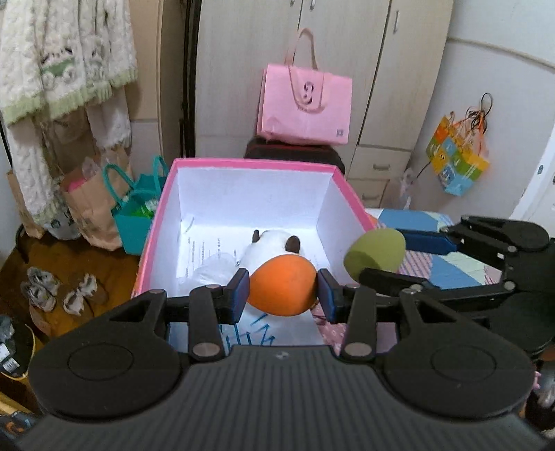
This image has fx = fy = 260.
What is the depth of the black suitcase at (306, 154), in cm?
94.0
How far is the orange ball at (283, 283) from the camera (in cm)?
15.3
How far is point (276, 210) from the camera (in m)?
0.352
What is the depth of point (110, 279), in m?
0.910
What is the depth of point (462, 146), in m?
0.741
